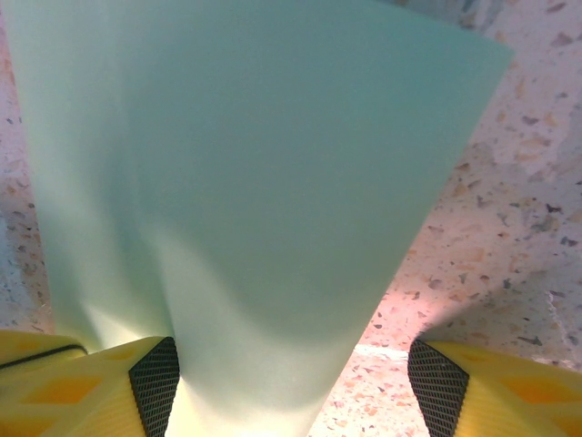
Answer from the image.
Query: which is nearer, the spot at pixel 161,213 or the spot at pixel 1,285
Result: The spot at pixel 161,213.
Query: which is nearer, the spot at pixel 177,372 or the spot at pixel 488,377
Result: The spot at pixel 488,377.
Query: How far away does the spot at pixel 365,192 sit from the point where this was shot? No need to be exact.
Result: About 71 millimeters.
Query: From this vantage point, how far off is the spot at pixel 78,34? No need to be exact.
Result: About 68 millimeters.
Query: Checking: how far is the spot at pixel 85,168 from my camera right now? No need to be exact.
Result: About 83 millimeters.
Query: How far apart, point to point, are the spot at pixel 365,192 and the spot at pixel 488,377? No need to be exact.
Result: About 42 millimeters.
